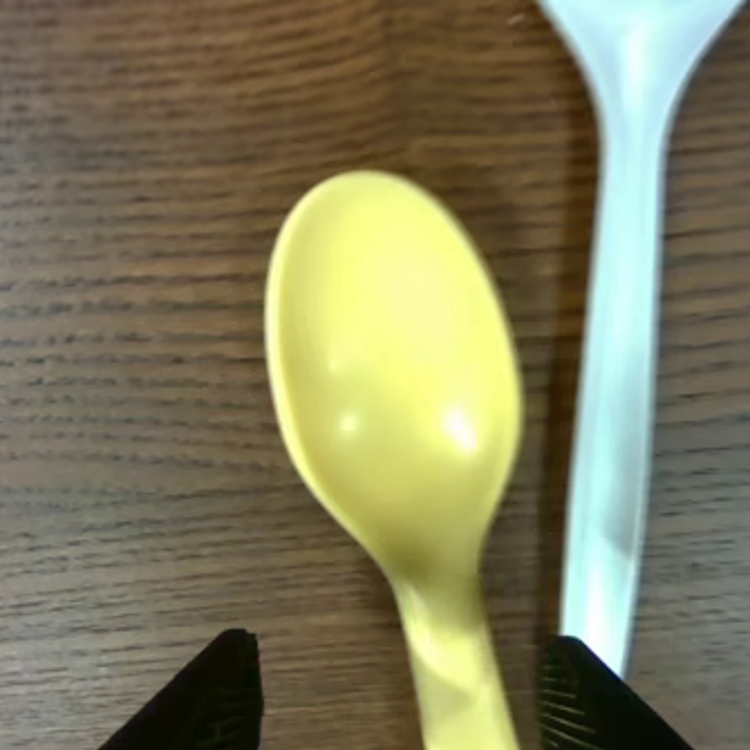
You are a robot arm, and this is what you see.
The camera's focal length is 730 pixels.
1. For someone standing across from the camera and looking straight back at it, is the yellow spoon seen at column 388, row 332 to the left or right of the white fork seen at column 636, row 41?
right
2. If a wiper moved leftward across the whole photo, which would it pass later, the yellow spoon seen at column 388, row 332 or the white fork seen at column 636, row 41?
the yellow spoon
